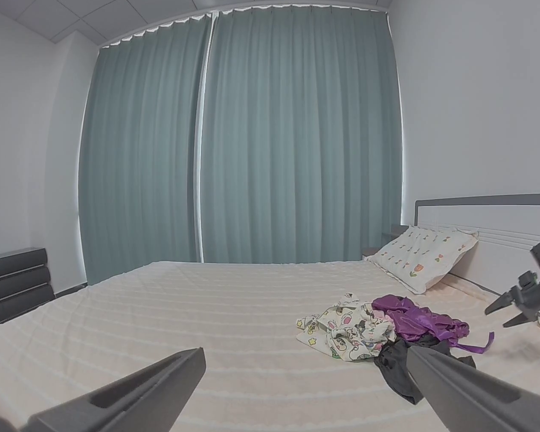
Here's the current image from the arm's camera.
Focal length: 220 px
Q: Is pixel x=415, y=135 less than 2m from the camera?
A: yes
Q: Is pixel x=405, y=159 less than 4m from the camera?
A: yes
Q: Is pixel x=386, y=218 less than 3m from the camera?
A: yes
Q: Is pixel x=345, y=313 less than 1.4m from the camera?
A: yes
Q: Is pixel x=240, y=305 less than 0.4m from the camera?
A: no
